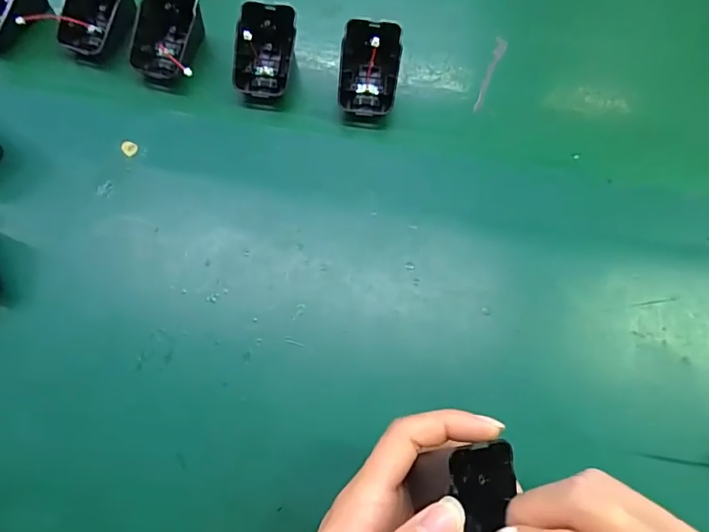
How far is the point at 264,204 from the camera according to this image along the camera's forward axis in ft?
1.101

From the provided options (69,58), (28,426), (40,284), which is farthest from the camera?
(69,58)

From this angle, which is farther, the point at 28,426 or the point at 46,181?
the point at 46,181

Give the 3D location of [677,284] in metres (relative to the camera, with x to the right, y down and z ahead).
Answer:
(0.216, 0.012, 0.318)

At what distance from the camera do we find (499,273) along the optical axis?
32.0 centimetres

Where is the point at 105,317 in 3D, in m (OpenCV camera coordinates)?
(-0.160, 0.033, 0.307)

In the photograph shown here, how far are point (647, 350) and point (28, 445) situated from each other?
37.8cm

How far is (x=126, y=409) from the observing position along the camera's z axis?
0.936 ft

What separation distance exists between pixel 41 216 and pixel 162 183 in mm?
82

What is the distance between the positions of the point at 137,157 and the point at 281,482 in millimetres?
244

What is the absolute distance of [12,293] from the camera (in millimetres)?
311

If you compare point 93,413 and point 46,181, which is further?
point 46,181

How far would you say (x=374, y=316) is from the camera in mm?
305

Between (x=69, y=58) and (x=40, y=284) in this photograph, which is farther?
(x=69, y=58)

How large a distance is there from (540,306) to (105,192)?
1.007 feet

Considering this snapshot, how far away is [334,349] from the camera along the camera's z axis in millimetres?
297

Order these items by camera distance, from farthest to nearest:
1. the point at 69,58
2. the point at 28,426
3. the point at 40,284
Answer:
the point at 69,58 > the point at 40,284 > the point at 28,426

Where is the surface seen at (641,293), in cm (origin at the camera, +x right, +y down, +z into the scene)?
(19.2, 1.8, 31.7)

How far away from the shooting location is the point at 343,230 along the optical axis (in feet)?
1.076

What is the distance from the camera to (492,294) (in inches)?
12.35

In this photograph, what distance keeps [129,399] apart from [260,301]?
9.7 centimetres

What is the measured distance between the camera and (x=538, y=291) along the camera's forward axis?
31.6 centimetres

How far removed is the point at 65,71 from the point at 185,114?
0.111 meters
